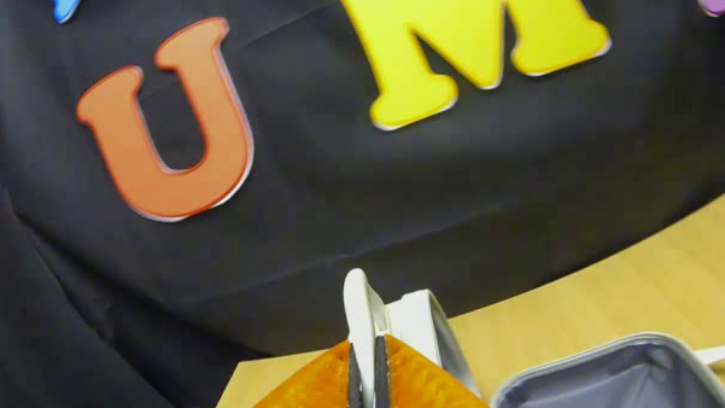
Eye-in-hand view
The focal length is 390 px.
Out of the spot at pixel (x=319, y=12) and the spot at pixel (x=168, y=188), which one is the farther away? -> spot at pixel (x=168, y=188)
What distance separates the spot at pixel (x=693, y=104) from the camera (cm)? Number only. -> 42.4
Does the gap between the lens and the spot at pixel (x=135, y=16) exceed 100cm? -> No
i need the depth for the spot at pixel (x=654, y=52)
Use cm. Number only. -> 40.6
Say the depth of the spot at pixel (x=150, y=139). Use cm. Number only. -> 51.5
